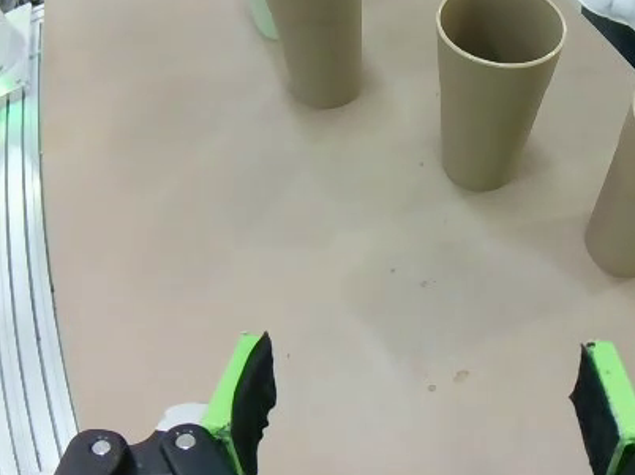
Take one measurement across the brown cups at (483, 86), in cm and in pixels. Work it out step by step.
Actual span ≈ 7.5 cm
Endpoints: (439, 86), (548, 86)
Span in pixels = 548 - 439 = 109 px
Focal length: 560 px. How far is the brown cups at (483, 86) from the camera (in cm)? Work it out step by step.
Distance from the camera = focal length * actual span / span in pixels = 560 * 7.5 / 109 = 38.5 cm
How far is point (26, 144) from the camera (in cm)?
70.3
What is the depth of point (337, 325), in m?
0.414
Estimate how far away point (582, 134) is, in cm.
50.7
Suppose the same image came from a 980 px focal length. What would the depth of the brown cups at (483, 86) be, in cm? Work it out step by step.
Distance from the camera = focal length * actual span / span in pixels = 980 * 7.5 / 109 = 67.4 cm
